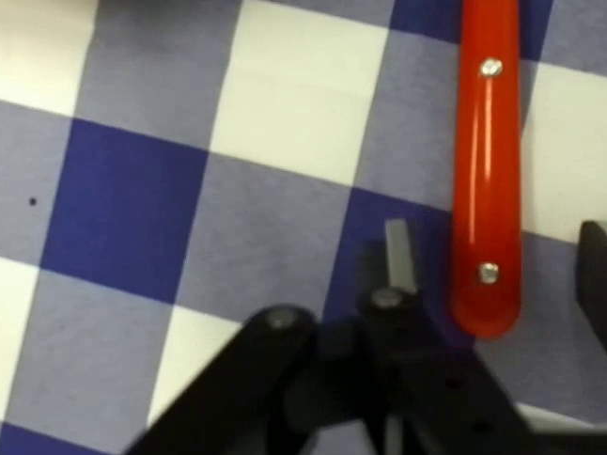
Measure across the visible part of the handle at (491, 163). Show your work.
Physical size ≈ 1.6 cm
Endpoints: (454, 163), (520, 164)
Size in the image = √((520 − 454)² + (164 − 163)²) = 66 px
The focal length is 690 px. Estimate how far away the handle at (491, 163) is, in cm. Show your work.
Distance = focal length × physical size ÷ size in the image = 690 × 1.6 ÷ 66 = 16.7 cm
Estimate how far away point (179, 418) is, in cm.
9.3
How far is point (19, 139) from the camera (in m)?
0.19
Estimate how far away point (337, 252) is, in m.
0.18
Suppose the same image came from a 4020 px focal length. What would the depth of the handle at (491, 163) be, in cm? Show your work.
Distance = focal length × physical size ÷ size in the image = 4020 × 1.6 ÷ 66 = 97.5 cm
